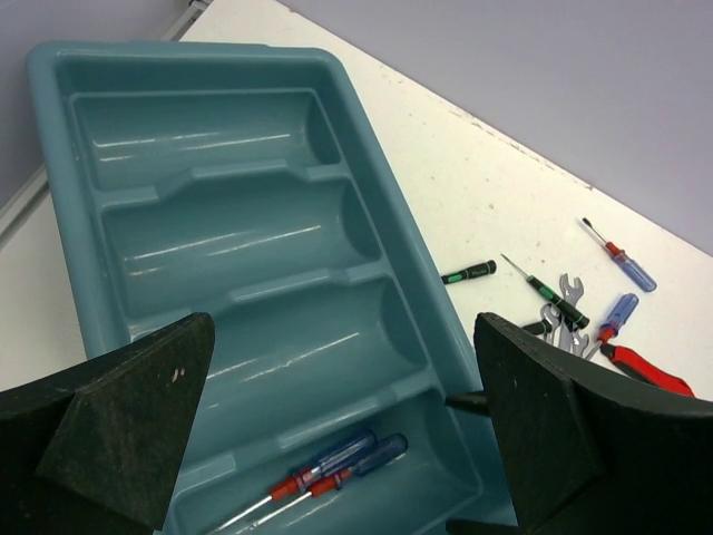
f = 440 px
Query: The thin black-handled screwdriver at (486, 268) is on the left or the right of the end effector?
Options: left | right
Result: right
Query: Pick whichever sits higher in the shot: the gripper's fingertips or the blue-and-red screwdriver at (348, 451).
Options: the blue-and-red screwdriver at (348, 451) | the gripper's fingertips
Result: the gripper's fingertips
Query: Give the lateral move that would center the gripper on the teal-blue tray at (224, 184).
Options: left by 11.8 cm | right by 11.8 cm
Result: left by 11.8 cm
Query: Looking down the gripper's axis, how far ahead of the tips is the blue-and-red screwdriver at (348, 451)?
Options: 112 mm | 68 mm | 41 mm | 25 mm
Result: 41 mm
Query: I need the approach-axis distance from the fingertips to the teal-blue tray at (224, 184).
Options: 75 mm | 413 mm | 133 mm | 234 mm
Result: 234 mm
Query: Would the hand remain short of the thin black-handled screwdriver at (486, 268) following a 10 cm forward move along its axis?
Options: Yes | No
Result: Yes
